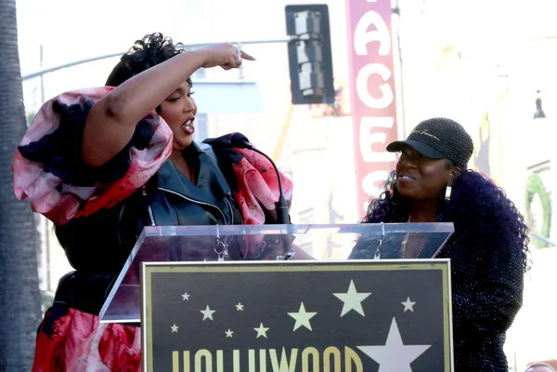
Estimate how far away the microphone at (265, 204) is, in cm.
328.1
